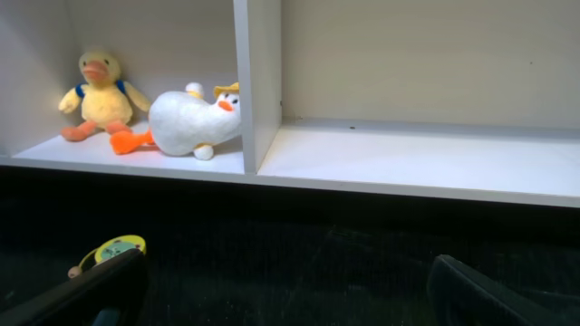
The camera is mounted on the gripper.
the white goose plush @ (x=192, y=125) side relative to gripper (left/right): left
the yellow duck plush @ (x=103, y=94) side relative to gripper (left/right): left
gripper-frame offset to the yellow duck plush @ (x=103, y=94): 26.8 cm left; 3.5 cm down; 33.7 cm forward
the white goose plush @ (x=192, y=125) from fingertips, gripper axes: 11.3 cm left; 4.5 cm down; 24.2 cm forward
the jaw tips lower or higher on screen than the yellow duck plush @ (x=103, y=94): lower
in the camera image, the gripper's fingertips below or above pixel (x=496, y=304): above
